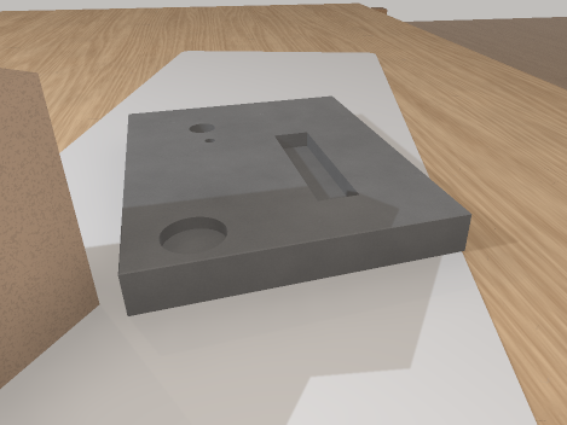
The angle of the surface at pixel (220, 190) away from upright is 90°.
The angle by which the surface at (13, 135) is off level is 90°.
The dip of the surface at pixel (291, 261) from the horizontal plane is 90°.
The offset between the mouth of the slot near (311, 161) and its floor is 10 mm.
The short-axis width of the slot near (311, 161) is 22 mm.
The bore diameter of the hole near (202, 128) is 17 mm.
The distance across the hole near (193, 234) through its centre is 29 mm.
